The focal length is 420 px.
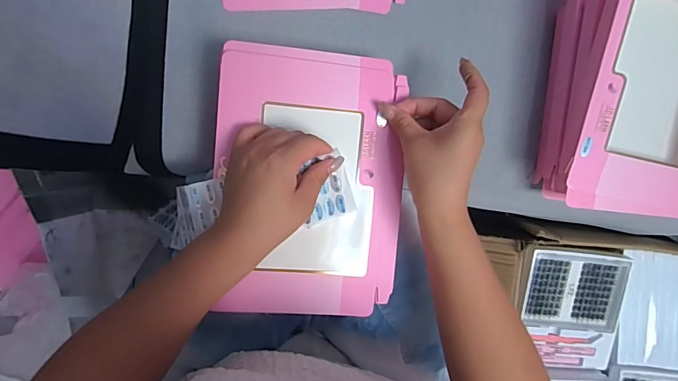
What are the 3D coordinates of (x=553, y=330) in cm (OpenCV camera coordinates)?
(31.4, 20.5, 61.6)

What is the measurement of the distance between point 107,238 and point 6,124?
0.458 m

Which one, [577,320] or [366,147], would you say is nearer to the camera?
[366,147]

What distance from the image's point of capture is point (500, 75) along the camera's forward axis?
1.521 feet

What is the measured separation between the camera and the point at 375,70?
399 mm

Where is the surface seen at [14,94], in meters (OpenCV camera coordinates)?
(-0.228, -0.067, 0.296)

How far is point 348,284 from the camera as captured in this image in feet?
1.341

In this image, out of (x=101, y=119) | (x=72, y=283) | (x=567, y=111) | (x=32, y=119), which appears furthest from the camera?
(x=72, y=283)

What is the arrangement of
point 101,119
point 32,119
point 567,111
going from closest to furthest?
point 32,119 → point 101,119 → point 567,111

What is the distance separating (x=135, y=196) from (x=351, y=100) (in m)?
0.508

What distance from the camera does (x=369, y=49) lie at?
1.448ft

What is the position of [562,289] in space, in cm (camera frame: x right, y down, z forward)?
(32.8, 14.5, 61.6)

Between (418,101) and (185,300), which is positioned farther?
(418,101)

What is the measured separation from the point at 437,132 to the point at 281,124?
0.459ft

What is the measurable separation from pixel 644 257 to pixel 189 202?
0.640 metres

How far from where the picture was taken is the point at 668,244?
0.649 metres

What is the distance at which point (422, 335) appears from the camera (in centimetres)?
48.1

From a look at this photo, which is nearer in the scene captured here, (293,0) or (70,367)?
(70,367)

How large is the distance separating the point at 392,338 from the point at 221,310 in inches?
7.65

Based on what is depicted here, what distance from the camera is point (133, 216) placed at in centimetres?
74.6

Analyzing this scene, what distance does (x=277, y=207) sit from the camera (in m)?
0.329

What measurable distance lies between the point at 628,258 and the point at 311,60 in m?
0.548

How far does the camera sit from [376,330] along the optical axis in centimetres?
47.0
